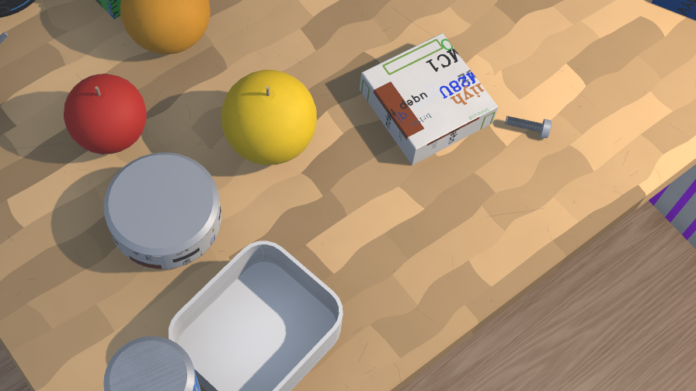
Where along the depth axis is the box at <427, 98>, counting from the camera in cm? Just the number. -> 80.8
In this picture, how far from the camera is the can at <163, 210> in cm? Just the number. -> 74.7
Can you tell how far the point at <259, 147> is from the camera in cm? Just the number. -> 75.9
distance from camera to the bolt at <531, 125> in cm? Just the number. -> 82.2
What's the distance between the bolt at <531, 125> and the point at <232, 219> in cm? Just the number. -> 25.3
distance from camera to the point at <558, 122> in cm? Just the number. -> 83.7
